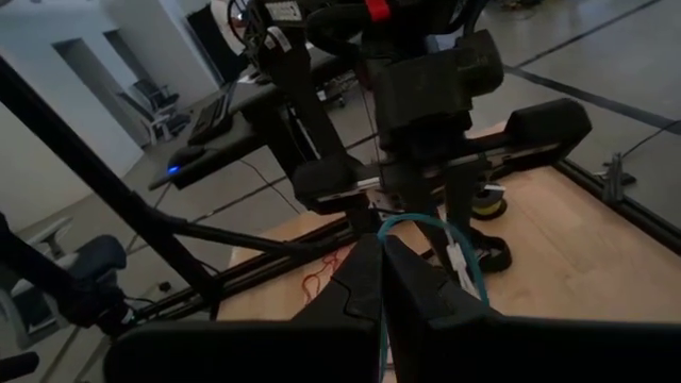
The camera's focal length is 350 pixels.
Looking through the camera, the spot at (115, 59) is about 489 centimetres away.
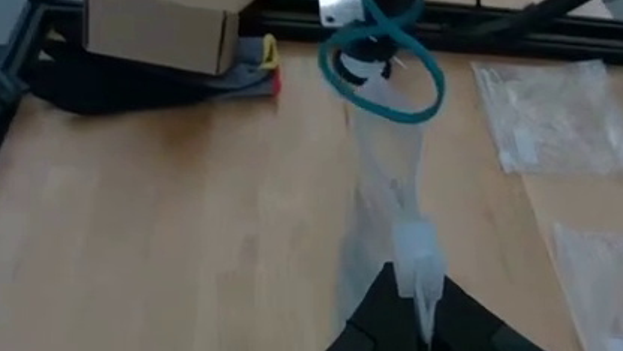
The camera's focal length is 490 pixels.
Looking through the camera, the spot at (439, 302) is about 8 centimetres away.
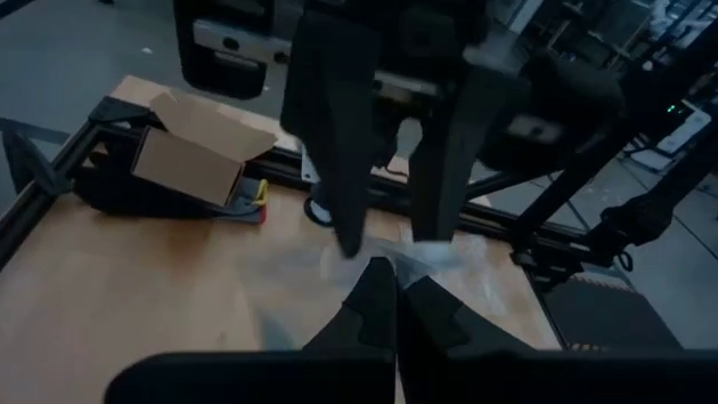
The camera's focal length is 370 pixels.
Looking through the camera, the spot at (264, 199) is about 51 centimetres away.
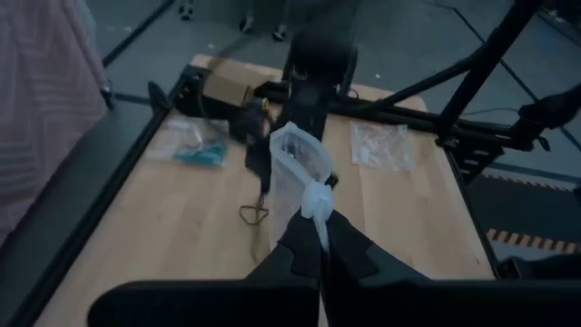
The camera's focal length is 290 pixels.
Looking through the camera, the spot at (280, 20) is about 298 centimetres away.
